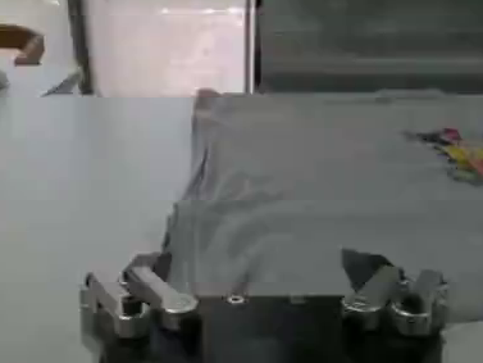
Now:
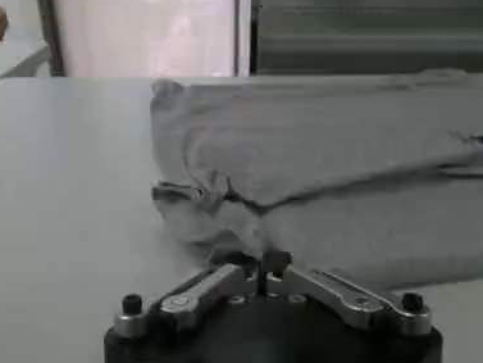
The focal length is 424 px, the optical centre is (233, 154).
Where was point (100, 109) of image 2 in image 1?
[122, 120]
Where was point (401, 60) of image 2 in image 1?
[401, 81]
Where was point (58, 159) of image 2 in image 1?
[90, 154]
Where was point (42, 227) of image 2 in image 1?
[80, 194]
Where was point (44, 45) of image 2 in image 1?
[78, 69]
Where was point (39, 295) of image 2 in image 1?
[79, 229]
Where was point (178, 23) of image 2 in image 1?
[196, 47]
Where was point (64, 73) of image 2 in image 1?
[92, 91]
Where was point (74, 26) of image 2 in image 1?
[103, 49]
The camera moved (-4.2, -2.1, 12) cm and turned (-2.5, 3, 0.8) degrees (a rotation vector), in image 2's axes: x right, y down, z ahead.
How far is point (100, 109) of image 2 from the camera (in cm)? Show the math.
Match in image 1: (122, 120)
Lens distortion: small
With the camera's turn undone = (122, 120) rotated by (2.5, -3, -0.8) degrees = (97, 102)
Disparity in y = 102 - 109 = -7 px, too small to triangulate
Depth by eye: about 42.1 cm
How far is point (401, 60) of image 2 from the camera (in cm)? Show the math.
Match in image 1: (401, 81)
Lens distortion: small
With the camera's turn undone = (401, 81) rotated by (2.5, -3, -0.8) degrees = (376, 61)
Disparity in x = 376 - 401 = -25 px
Pixels from centre = 376 - 233 = 143 px
Depth = (focal length * move right - pixels from centre * move ahead) / disparity = (424 * (-4.2) - 143 * 12) / (-25) = (-1780.8 - 1716) / (-25) = -3496.8 / (-25) = 139.9 cm
